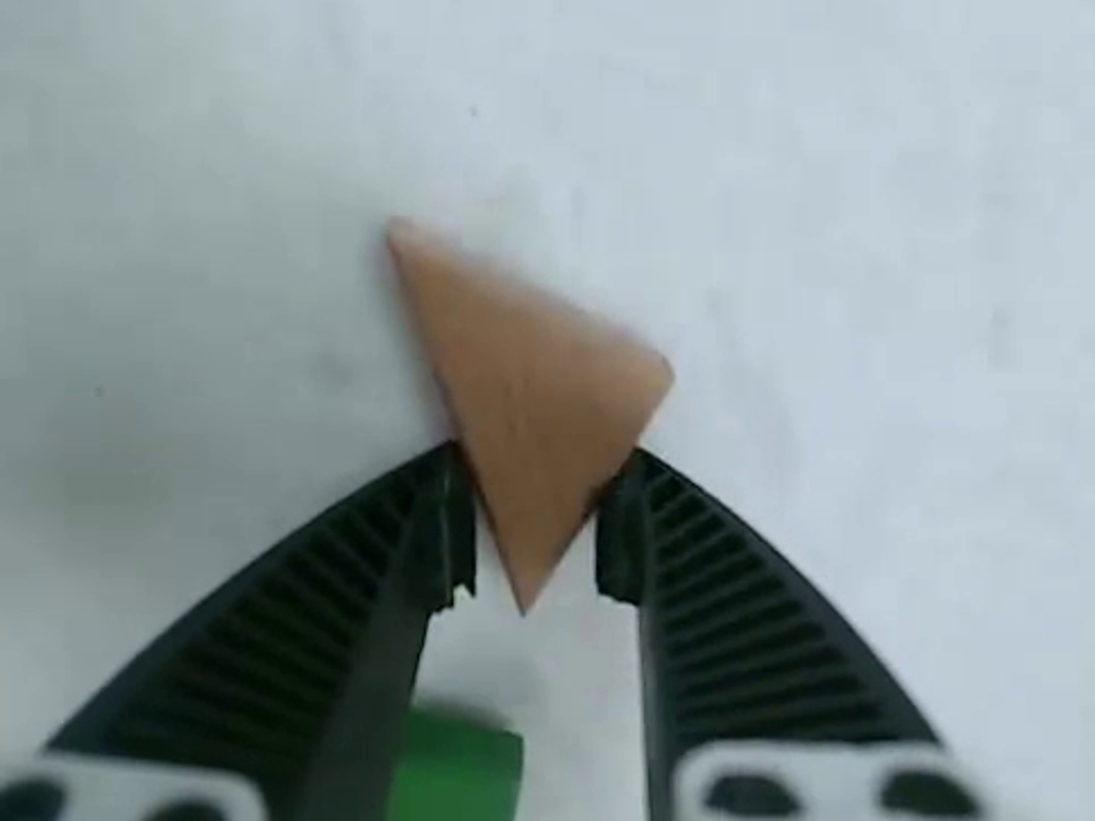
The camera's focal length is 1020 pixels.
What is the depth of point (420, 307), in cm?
11.2
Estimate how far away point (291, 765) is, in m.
0.08
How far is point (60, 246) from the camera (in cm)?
11.2
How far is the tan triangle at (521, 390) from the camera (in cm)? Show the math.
Actual span ≈ 2.4 cm
Edge pixels: (449, 419), (646, 342)
Apparent span = sqrt((646 - 449)^2 + (419 - 342)^2) = 212 px
Depth = focal length * actual span / apparent span = 1020 * 2.4 / 212 = 11.5 cm
